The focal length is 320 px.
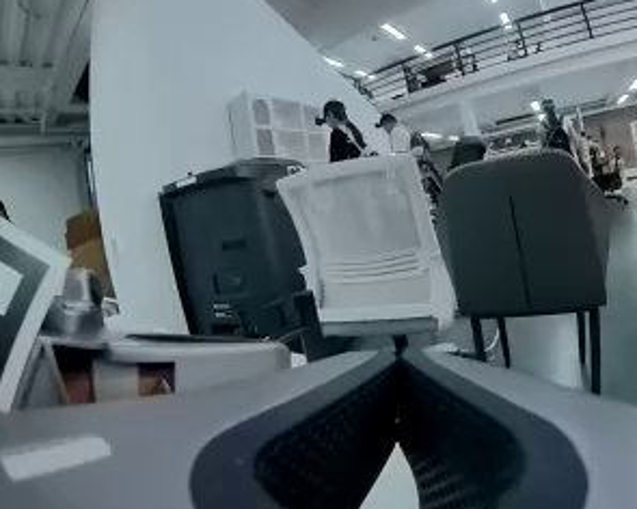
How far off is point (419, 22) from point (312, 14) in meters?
2.255

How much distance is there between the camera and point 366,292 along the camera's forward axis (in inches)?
39.72

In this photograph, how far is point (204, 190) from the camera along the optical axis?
4.557ft

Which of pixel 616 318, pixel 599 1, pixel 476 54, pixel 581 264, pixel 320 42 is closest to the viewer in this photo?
pixel 581 264

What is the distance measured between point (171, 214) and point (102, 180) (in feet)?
1.118

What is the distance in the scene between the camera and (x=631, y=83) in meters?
3.181

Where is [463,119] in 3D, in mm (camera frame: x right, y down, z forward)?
(2441, -2297, 4855)

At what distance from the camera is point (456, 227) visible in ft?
2.316

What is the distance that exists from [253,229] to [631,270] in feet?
6.956

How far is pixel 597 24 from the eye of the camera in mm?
2899

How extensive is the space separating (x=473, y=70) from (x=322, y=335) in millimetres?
5657

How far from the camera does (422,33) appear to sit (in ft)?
17.014

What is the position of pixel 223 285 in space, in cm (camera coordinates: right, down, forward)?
(-40.1, 13.6, 141.3)

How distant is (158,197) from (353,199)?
104.2 centimetres

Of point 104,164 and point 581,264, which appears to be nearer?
point 581,264

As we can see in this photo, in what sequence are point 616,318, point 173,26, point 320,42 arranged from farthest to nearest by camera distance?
point 320,42 → point 173,26 → point 616,318

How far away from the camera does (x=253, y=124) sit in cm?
264.3

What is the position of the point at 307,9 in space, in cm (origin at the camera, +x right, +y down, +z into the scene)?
(-44.6, -489.0, 552.0)

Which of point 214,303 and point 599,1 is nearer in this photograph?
point 214,303

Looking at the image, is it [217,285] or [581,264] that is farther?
[217,285]

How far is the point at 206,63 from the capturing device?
8.099ft

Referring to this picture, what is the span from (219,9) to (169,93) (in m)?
1.158

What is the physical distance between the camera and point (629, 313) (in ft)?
3.529
